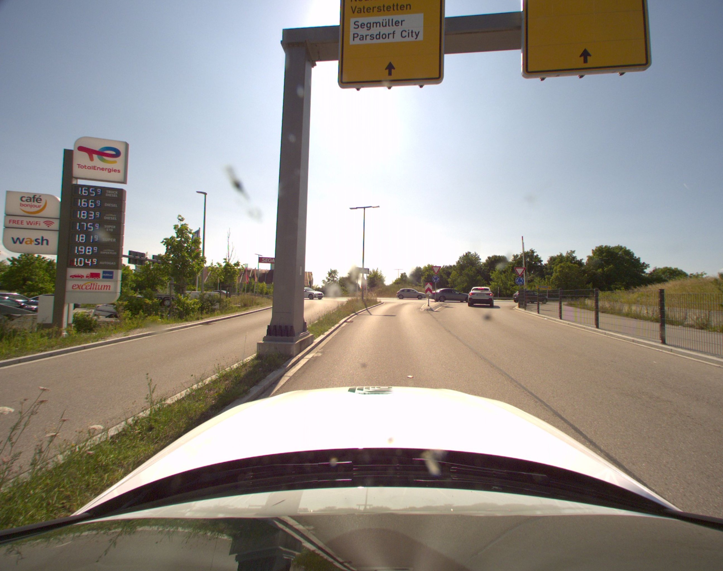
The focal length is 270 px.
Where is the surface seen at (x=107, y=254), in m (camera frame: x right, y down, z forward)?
(-8.37, -0.92, 8.76)

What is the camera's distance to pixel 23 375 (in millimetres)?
4382

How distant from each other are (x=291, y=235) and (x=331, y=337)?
10.7ft

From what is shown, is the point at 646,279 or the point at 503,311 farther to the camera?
the point at 646,279

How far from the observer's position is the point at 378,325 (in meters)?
10.3

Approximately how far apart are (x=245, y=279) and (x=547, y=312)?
64728 millimetres

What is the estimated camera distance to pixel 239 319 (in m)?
12.1

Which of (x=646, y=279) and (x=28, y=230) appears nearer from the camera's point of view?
(x=28, y=230)

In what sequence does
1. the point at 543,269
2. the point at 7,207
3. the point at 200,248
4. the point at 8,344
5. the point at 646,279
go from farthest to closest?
the point at 543,269 > the point at 646,279 > the point at 200,248 > the point at 7,207 > the point at 8,344

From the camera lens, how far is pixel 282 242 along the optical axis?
6.12m

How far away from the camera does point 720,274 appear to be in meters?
18.2

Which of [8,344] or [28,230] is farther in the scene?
[28,230]

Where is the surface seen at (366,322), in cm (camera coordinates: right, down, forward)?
(-1, 157, 1117)

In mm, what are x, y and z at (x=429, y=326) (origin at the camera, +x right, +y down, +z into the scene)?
(2330, 1550, 10035)

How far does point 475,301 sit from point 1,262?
37166 mm

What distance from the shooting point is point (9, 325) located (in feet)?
19.5

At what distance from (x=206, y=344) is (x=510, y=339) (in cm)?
807

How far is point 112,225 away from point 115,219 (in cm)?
21

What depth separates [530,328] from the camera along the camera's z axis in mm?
9329

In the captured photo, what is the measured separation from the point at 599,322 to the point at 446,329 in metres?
7.14

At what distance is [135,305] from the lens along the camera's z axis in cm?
1147

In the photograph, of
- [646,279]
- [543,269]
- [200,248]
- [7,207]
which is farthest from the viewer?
[543,269]

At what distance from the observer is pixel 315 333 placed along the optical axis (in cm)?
794
